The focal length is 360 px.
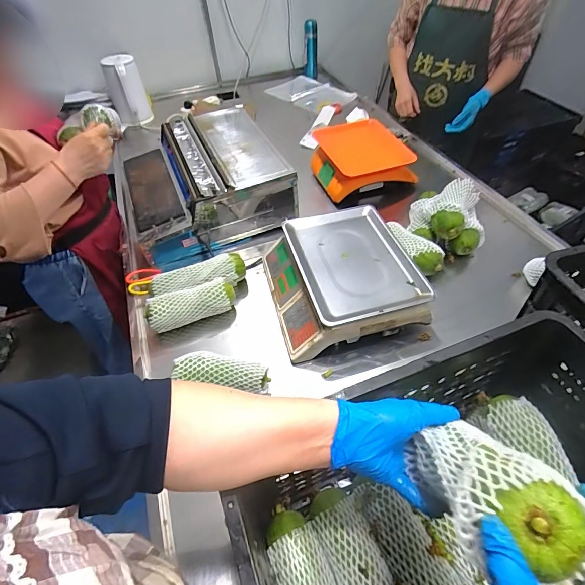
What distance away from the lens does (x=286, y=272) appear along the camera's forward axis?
86.6 cm

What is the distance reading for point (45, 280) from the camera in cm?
94.2

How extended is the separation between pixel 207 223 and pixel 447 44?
1.043 metres

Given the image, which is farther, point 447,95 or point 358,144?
point 447,95

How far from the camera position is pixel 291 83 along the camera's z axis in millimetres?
1842

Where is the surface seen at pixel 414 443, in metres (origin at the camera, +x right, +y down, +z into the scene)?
(0.130, 0.162, 0.389)

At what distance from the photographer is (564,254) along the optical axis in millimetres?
566

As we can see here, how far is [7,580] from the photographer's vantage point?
0.186m

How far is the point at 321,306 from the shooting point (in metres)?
0.764

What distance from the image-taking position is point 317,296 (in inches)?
31.21

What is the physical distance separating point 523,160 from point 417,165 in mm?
873

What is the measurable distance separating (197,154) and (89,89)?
38.95 inches

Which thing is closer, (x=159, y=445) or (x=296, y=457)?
(x=159, y=445)

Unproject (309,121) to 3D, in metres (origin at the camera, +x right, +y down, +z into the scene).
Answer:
(0.072, -0.733, 1.557)

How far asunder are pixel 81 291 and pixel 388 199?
967 millimetres

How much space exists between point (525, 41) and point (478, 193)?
0.659 meters

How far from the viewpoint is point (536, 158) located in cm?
189.2

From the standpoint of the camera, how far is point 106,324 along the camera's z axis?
1097 millimetres

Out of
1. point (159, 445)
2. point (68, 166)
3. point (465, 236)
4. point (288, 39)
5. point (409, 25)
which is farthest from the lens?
point (288, 39)

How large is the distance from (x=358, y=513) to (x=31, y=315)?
215.3 centimetres

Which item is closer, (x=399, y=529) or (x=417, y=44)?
(x=399, y=529)

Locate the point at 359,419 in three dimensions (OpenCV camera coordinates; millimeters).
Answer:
(66, 125, 359)

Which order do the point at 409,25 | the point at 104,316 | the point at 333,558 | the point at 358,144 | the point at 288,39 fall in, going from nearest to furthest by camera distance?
the point at 333,558 < the point at 104,316 < the point at 358,144 < the point at 409,25 < the point at 288,39
